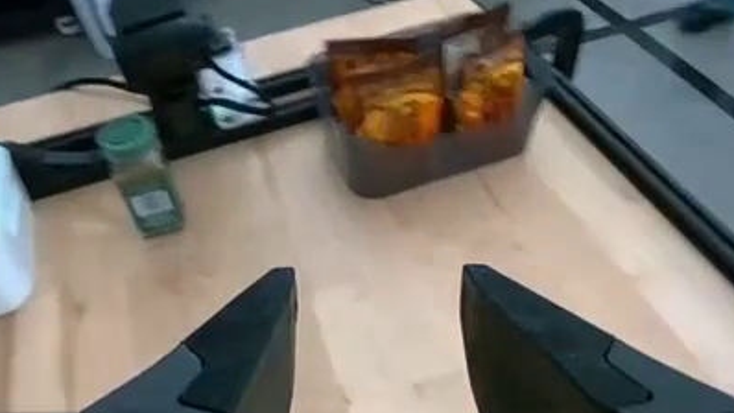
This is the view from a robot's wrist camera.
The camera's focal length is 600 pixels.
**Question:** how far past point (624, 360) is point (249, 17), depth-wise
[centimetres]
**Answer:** 228.7

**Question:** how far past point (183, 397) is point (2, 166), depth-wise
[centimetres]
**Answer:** 42.7

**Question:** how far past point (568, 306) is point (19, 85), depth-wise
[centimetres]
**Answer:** 168.4

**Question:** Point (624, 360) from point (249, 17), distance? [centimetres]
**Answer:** 246.9

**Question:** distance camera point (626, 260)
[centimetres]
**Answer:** 48.6

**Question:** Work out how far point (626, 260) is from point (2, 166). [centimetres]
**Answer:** 52.0

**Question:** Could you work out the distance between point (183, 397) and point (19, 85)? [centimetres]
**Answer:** 250.1

